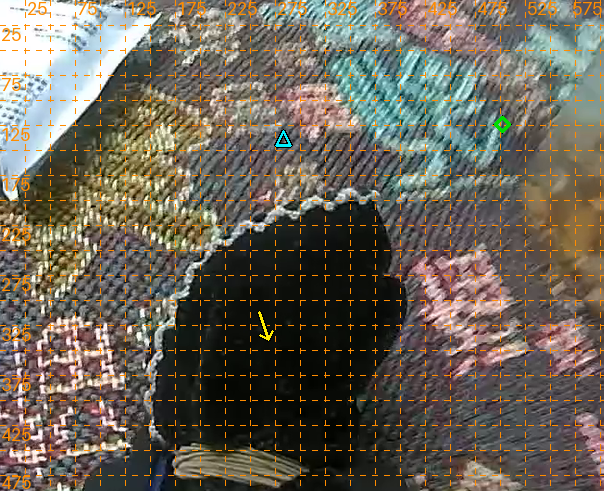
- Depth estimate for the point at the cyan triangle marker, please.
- approximately 7.2 inches
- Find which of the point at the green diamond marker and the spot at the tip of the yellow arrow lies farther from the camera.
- the point at the green diamond marker
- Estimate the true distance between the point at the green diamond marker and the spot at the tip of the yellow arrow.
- approximately 5.9 inches
